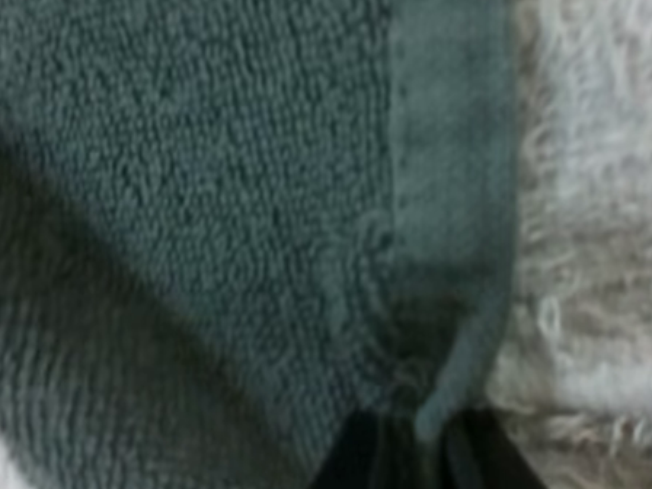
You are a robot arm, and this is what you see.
Prompt: How far away does the spot at (13, 364) sit from the point where this was shot in centimeters?
Response: 15.2

Prompt: How much distance lies between the spot at (67, 21) and the spot at (105, 133), point to point in centimeters?
Response: 1.7

Prompt: Report the depth value at the spot at (105, 133). I need it in centimeters.
Response: 13.5

Prompt: Which of the spot at (428, 281) and the spot at (67, 21) is the camera farther from?
Response: spot at (67, 21)

Prompt: distance camera the spot at (245, 194)
I need it in centimeters.
Response: 12.5

Prompt: How far away from the viewer does the spot at (561, 274) sit in centimeters?
Response: 10.1

Prompt: I'd like the distance from the camera to the spot at (342, 191). I need it in centimeters.
Response: 11.6

